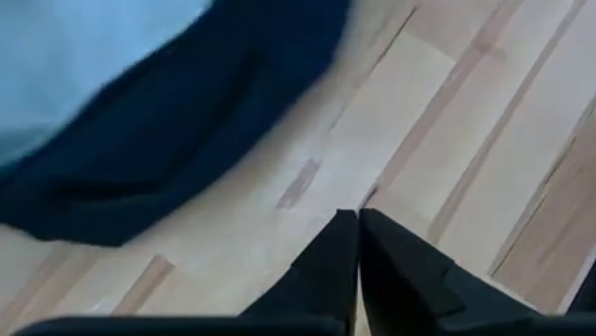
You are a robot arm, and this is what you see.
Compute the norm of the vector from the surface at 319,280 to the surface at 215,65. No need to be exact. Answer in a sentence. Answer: In the real scene, the surface at 319,280 and the surface at 215,65 are separated by 24 cm, point to point.
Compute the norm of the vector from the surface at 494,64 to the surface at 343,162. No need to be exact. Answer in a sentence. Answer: In the real scene, the surface at 494,64 and the surface at 343,162 are separated by 13 cm, point to point.
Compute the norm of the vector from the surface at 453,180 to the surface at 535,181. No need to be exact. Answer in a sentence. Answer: In the real scene, the surface at 453,180 and the surface at 535,181 are separated by 5 cm, point to point.
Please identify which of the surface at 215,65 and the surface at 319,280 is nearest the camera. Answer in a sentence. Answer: Weighing the surface at 215,65 against the surface at 319,280 for camera distance, the nearer is the surface at 319,280.
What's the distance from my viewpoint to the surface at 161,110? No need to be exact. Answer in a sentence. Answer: The range from the camera to the surface at 161,110 is 28 cm.
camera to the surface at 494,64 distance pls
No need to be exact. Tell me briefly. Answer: The surface at 494,64 is at a depth of 29 cm.
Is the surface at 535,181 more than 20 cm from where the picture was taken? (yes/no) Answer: Yes.
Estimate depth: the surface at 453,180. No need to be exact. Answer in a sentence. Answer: From the viewpoint of this photo, the surface at 453,180 is 28 cm away.
